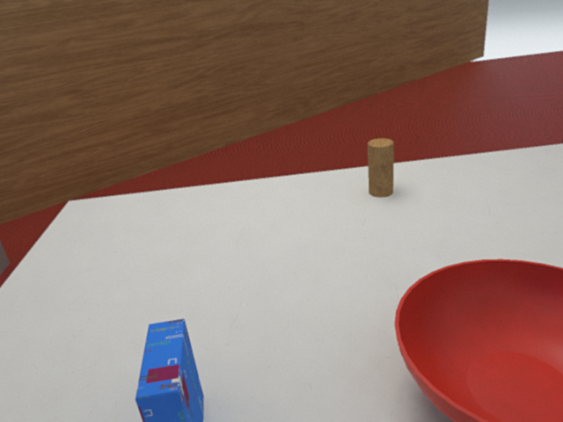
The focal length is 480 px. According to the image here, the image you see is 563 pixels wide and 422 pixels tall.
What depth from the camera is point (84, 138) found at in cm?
259.6

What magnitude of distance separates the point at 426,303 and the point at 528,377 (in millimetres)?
93

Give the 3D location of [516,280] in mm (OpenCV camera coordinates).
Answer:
(208, 61, 427)

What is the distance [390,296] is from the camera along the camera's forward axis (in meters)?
0.493

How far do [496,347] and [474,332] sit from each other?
2.0 cm

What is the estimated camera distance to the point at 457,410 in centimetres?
29.7

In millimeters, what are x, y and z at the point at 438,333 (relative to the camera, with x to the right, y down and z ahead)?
(135, 105, 413)

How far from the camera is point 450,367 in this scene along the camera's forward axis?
1.297 feet

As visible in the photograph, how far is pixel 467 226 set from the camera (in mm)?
600

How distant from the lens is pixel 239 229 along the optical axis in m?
0.652

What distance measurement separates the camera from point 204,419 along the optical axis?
37.9cm

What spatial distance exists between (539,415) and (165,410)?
0.874ft

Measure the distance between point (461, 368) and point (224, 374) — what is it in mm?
200

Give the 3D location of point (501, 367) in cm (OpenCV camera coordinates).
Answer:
(17.9, 12.8, 39.2)

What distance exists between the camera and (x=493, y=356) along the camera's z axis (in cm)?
40.4

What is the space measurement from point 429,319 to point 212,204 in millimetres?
407

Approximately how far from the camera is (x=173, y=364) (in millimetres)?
318
